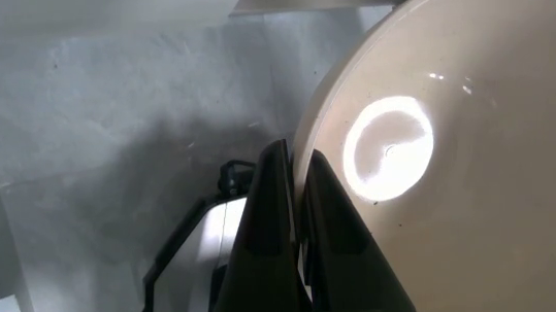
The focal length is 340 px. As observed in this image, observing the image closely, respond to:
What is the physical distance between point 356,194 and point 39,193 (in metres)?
0.642

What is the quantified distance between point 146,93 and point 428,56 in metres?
0.601

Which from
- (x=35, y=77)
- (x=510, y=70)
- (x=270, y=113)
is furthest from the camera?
(x=270, y=113)

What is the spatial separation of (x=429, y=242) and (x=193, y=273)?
0.405 meters

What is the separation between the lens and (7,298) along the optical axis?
21.44 inches

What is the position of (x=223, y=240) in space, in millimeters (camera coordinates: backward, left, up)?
(-502, 83, -128)

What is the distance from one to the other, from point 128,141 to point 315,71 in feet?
1.404

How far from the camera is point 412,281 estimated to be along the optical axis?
6.17 inches

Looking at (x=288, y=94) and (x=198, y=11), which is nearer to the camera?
(x=198, y=11)

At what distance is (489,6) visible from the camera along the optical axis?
122 millimetres

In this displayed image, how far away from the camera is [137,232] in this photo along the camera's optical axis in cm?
67.8

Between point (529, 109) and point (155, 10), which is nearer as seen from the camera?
point (529, 109)

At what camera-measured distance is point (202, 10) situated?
1.511 ft

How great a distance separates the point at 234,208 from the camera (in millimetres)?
503

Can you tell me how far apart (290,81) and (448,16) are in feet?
2.109

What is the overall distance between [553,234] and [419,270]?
57mm

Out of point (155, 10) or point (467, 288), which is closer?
point (467, 288)

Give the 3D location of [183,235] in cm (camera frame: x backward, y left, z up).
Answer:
(-48.8, 14.0, -11.7)

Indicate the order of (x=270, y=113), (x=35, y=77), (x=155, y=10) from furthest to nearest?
(x=270, y=113), (x=35, y=77), (x=155, y=10)

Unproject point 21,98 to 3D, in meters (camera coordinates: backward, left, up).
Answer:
(-0.565, 0.444, 0.100)

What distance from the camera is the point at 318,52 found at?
0.771 m

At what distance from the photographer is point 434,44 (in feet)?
0.441

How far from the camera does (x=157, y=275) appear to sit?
0.486m
